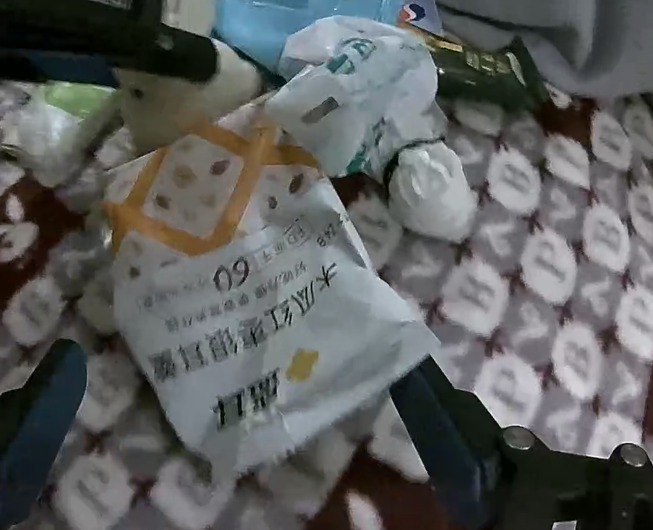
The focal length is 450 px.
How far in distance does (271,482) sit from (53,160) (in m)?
0.168

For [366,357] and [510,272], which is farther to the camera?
[510,272]

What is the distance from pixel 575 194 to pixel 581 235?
20 millimetres

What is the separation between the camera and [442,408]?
0.094m

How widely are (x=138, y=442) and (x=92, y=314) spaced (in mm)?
55

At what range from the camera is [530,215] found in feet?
0.566

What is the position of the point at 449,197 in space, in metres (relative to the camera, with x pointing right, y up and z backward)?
(0.045, 0.023, -0.155)

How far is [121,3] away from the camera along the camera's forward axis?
82 mm

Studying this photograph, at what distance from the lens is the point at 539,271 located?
16.2cm

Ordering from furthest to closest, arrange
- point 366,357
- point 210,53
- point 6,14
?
point 210,53
point 366,357
point 6,14

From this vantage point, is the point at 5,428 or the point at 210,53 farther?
the point at 210,53

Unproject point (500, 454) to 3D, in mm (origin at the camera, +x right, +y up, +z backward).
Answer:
(37, -38, -79)

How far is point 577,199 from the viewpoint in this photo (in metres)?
0.173

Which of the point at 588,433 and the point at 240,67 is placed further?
the point at 240,67

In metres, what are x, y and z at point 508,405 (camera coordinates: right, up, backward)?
(0.063, -0.047, -0.136)

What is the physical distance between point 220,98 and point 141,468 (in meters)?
0.142

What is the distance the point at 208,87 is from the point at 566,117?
0.170m

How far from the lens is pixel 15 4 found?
0.060m

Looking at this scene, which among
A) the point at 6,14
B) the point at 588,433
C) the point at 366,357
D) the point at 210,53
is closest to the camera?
the point at 6,14

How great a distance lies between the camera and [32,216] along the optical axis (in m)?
0.171

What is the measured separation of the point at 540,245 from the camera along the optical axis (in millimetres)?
167

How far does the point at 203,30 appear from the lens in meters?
0.170
